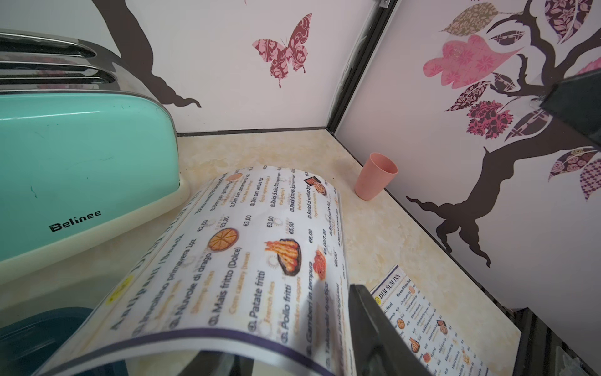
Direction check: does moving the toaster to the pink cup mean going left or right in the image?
right

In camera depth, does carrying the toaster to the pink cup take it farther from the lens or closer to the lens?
farther

